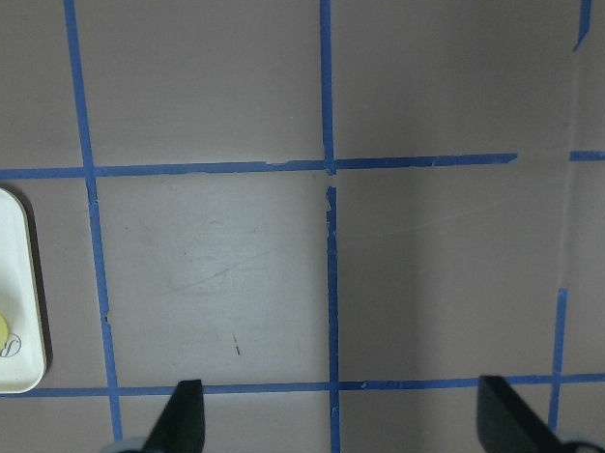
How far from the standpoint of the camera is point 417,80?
43.3cm

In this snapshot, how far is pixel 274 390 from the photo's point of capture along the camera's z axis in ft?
1.618

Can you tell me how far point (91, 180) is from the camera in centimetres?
45.2

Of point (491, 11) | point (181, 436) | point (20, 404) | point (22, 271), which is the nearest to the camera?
point (181, 436)

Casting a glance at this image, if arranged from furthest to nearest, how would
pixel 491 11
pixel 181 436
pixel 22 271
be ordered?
pixel 22 271 → pixel 491 11 → pixel 181 436

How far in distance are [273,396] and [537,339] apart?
292 millimetres

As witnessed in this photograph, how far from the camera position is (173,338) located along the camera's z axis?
0.482m

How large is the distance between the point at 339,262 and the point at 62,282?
292 millimetres

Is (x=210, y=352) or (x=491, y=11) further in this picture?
(x=210, y=352)

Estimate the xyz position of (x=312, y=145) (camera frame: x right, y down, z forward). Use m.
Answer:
(0.010, -0.081, 0.445)

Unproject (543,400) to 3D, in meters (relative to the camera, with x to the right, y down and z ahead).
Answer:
(0.267, 0.192, 0.493)

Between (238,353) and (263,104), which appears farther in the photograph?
(238,353)

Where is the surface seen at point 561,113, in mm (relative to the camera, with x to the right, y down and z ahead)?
(254, -111, 438)

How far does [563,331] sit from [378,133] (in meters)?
0.292

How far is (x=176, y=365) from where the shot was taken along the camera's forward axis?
1.601ft

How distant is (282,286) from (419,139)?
0.204 meters

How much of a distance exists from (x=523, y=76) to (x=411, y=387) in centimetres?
34.1

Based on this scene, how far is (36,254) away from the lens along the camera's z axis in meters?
0.466

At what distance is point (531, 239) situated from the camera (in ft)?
1.512

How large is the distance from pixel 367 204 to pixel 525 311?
205 mm

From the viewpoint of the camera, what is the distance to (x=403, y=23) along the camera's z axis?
424 millimetres

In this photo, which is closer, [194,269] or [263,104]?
[263,104]

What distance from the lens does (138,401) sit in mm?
496
